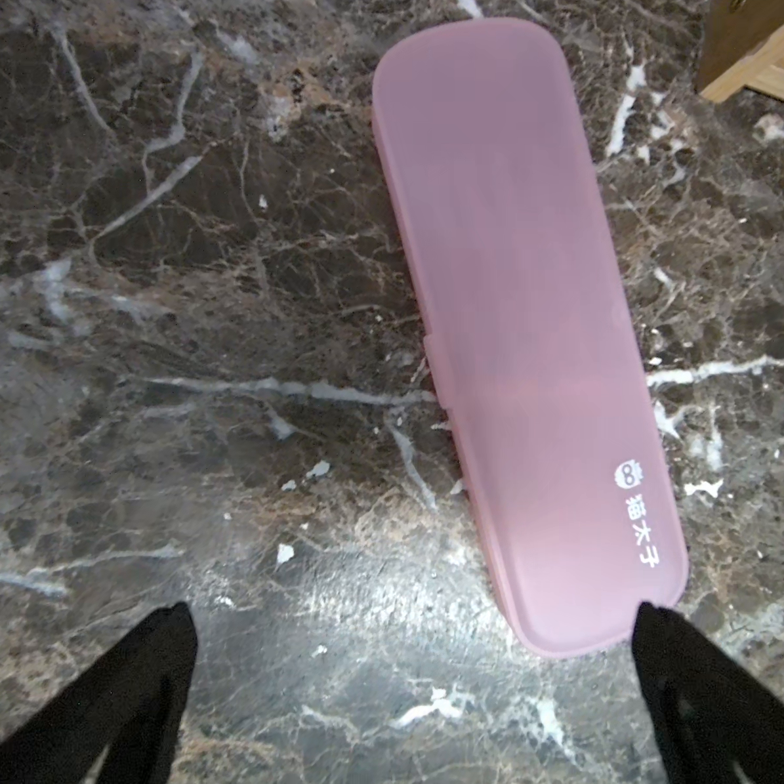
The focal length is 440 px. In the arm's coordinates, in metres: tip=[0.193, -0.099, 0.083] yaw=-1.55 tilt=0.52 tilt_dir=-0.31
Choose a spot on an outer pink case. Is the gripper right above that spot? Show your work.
Outer pink case: pixel (531, 350)
Going straight down, the gripper lands at: (387, 526)
Offset right in the picture ≈ 0.051 m
Offset up in the picture ≈ 0.061 m
Picture right, in the arm's axes = (cos(yaw), sin(yaw)) = (cos(-1.55), sin(-1.55)) = (0.021, -1.000)
Picture up, in the arm's axes = (-sin(yaw), cos(yaw)) = (1.000, 0.021)
Move = offset right × picture right + offset up × picture up = 0.051 × (0.021, -1.000) + 0.061 × (1.000, 0.021) = (0.062, -0.050) m
Goal = tip + move = (0.193, -0.099) + (0.062, -0.050) = (0.255, -0.149) m
Distance to move = √(0.062² + (-0.050)²) = 0.080 m
Lined up (within 0.02 m)? 0.080 ≥ 0.02, so no
